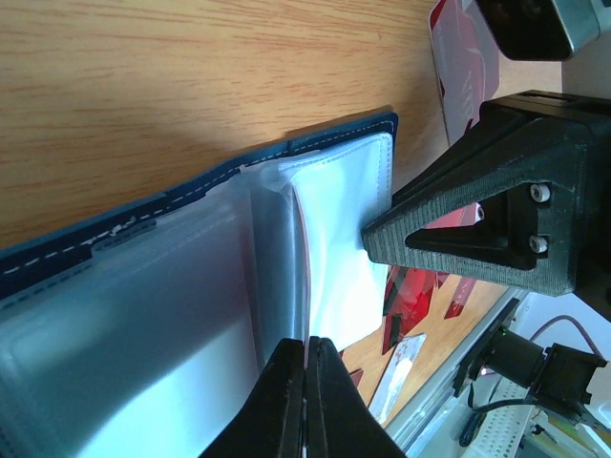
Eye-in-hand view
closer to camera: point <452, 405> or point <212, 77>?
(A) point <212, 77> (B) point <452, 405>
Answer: A
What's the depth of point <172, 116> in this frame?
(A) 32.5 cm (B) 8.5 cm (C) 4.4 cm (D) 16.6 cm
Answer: B
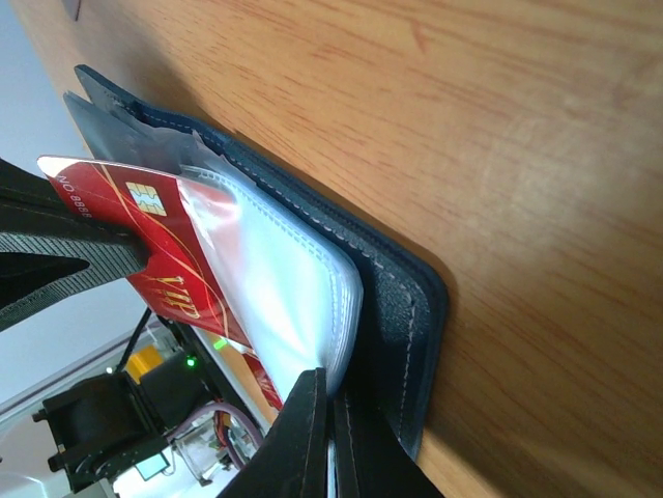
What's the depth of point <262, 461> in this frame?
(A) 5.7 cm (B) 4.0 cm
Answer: A
